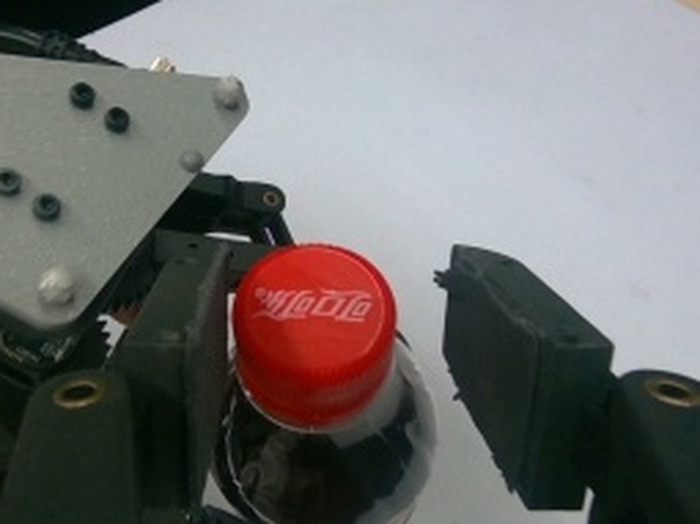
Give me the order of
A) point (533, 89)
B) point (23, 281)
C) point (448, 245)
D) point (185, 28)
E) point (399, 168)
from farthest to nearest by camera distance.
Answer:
point (185, 28) > point (533, 89) > point (399, 168) > point (448, 245) > point (23, 281)

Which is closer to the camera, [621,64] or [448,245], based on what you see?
[448,245]

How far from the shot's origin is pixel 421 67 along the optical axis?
1.427 ft

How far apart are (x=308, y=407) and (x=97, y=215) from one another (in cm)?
6.5

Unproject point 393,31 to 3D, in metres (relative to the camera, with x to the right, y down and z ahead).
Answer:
(0.032, -0.175, 0.457)

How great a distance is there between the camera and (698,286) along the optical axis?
13.30 inches

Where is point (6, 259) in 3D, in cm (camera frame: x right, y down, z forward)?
(-6.9, -0.1, 11.3)

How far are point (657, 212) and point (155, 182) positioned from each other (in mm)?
321

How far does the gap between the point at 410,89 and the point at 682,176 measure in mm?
176

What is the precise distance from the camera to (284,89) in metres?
0.42

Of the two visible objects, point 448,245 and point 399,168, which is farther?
point 399,168

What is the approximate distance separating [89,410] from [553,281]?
311 mm

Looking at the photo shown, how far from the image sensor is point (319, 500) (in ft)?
0.39

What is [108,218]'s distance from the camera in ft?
0.41

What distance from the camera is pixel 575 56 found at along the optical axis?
438 millimetres

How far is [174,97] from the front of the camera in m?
0.14

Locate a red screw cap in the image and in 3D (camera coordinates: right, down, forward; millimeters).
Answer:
[314,327], at (-6, 10, 93)

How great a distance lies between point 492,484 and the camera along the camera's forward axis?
28.3 centimetres
